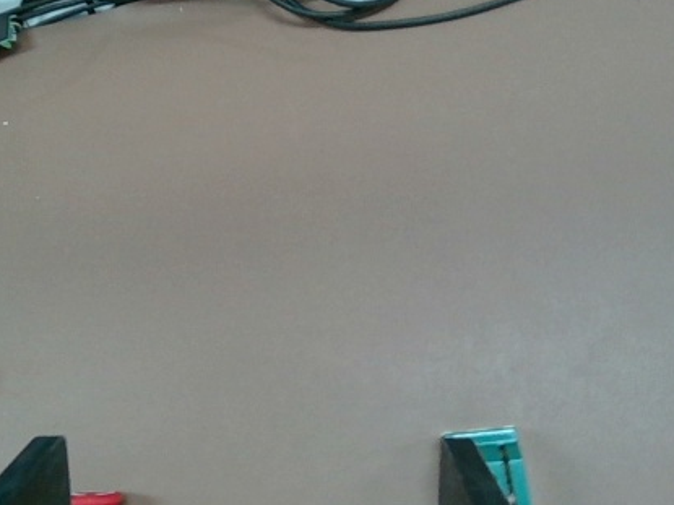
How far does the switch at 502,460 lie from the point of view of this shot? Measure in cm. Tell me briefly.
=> Depth: 36.4cm.
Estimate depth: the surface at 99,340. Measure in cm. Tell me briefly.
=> The depth is 46.9cm.
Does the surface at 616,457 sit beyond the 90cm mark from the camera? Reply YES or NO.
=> NO
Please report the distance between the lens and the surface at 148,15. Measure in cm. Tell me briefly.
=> The camera is 56.4cm from the surface at 148,15.
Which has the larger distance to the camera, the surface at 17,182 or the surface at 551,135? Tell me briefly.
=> It's the surface at 17,182.
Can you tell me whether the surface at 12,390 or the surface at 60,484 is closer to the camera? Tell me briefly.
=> The surface at 60,484, I think.
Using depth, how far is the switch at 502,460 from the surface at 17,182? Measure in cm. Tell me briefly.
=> Somewhere around 44.5cm.
